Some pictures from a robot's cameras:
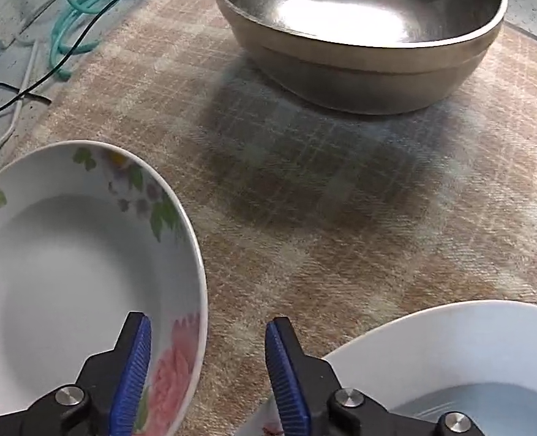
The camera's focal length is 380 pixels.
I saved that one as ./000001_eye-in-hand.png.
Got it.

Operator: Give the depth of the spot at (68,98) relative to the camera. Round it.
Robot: 23 centimeters.
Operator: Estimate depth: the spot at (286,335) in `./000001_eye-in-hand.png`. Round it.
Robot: 11 centimeters.
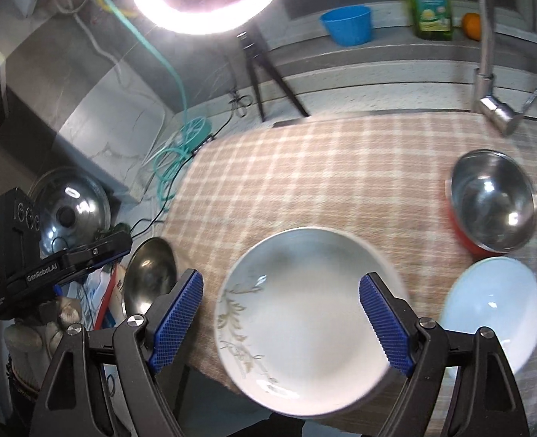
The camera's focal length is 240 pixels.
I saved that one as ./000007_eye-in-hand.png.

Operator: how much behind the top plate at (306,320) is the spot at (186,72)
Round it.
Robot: 29 centimeters.
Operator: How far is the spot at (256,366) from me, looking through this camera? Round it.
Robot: 21 centimeters.
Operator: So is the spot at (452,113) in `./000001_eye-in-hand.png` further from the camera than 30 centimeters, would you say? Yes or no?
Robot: No.
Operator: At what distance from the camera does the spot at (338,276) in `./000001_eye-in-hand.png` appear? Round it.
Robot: 16 centimeters.
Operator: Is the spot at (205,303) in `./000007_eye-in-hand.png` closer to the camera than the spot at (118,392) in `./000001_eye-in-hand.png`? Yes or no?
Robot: No.
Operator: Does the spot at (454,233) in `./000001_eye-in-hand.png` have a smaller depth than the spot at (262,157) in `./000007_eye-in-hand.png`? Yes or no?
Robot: Yes.
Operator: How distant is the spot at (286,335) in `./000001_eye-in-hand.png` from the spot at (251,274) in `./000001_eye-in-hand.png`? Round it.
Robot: 6 centimeters.
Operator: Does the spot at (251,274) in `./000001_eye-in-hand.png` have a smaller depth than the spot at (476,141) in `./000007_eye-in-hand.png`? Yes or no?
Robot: Yes.
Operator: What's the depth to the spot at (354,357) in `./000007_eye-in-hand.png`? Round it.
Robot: 18 centimeters.
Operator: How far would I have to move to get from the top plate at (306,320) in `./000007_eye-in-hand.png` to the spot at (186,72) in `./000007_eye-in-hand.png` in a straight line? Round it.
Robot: 63 centimeters.
